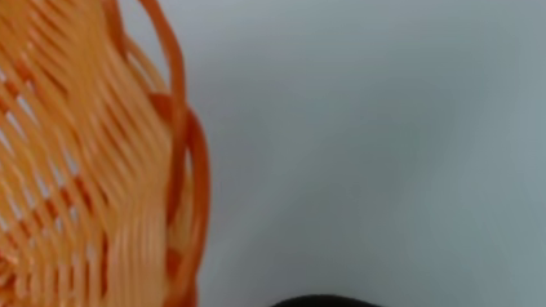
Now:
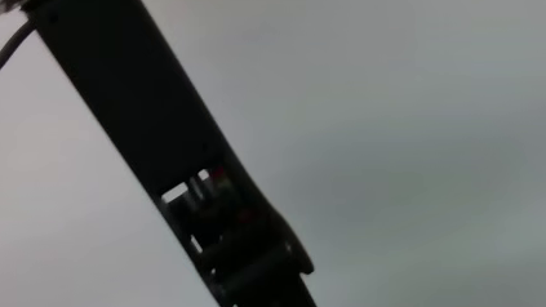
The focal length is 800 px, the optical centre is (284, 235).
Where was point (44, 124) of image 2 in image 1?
out of view
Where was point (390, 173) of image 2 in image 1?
out of view
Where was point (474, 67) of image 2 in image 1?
out of view
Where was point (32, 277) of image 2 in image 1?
out of view
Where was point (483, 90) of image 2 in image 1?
out of view
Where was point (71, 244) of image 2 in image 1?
out of view
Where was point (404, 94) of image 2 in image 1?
out of view
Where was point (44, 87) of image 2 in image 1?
out of view
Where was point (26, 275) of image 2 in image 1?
out of view
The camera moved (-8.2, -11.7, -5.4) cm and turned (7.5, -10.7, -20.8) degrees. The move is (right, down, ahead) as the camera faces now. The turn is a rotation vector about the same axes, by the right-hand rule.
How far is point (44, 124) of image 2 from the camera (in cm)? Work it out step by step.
Match in image 1: out of view, so can't triangulate
Depth by eye ≈ 39.7 cm
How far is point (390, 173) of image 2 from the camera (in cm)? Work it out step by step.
Match in image 1: out of view, so can't triangulate
Depth by eye ≈ 37.8 cm
